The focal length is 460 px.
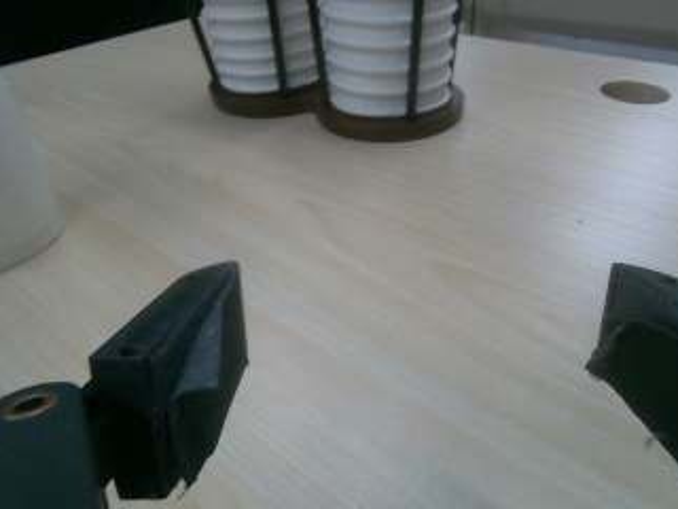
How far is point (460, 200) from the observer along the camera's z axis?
23.8 cm

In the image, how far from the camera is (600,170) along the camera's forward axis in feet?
0.80

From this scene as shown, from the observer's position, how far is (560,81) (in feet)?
1.12

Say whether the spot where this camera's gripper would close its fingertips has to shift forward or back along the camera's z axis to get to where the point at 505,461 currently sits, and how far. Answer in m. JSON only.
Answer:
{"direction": "forward", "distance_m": 0.023}

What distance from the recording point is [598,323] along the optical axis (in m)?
0.17

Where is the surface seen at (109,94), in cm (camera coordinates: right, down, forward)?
(-20.1, -14.1, 42.4)

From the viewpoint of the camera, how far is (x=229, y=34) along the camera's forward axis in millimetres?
320

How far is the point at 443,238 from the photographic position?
216mm

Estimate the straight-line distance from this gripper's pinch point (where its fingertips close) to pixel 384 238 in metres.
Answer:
0.11

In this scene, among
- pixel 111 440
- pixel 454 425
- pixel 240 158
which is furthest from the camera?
pixel 240 158

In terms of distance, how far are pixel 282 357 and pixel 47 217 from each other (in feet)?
0.52

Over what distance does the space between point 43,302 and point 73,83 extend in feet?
1.06

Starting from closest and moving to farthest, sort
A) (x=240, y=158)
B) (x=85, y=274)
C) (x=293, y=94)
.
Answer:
(x=85, y=274)
(x=240, y=158)
(x=293, y=94)

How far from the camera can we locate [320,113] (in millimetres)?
322

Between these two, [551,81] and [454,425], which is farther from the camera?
[551,81]

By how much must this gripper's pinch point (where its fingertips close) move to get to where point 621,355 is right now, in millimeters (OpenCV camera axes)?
(36, 13, -27)

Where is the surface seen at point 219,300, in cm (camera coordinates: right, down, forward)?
(-2.1, 0.8, 8.6)

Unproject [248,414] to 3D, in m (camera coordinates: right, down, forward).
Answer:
(-0.030, 0.054, 0.159)

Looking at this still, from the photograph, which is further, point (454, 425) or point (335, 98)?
point (335, 98)

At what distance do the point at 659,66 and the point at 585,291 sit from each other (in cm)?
28.2

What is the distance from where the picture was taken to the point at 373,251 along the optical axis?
21.5 cm

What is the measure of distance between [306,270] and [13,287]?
0.454ft

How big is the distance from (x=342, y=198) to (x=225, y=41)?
160mm

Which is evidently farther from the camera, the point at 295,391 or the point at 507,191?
the point at 507,191

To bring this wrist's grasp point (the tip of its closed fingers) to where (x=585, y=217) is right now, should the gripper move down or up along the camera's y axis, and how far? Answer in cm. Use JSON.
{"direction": "up", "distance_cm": 2.5}

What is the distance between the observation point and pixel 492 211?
22.7 cm

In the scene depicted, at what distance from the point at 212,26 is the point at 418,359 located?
27.8 centimetres
